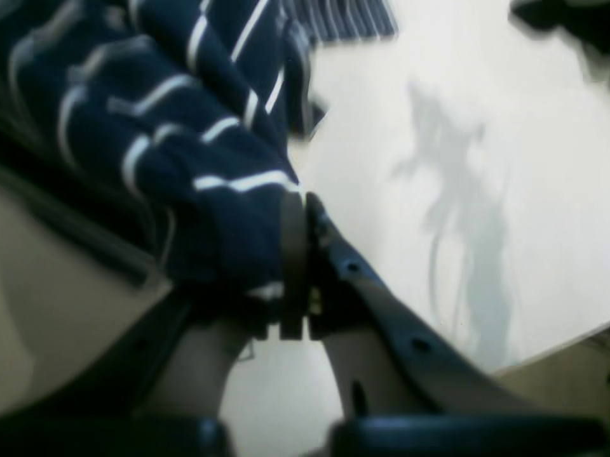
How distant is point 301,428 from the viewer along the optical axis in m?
0.262

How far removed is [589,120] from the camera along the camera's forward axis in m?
0.472

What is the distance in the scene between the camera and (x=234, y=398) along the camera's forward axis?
24.2 centimetres

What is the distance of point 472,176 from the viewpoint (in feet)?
1.190

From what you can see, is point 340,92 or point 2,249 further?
point 340,92

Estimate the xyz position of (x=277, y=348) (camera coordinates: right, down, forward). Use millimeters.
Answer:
(-21, 91, 259)

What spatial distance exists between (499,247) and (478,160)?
0.094 metres

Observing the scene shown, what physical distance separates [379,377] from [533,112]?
463 millimetres

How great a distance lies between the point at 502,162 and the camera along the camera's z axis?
0.386 metres

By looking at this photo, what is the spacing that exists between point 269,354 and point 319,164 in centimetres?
15.3

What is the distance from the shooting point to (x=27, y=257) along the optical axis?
19.1 centimetres

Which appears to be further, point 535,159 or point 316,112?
point 535,159

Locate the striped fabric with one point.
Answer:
[176, 158]

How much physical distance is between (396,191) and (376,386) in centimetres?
26.3

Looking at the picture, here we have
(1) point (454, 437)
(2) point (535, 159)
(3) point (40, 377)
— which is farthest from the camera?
(2) point (535, 159)

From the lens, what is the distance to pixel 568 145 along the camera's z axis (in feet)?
1.460

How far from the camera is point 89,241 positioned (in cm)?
20.2

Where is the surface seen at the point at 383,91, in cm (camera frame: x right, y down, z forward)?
(7.1, -12.6, 32.3)
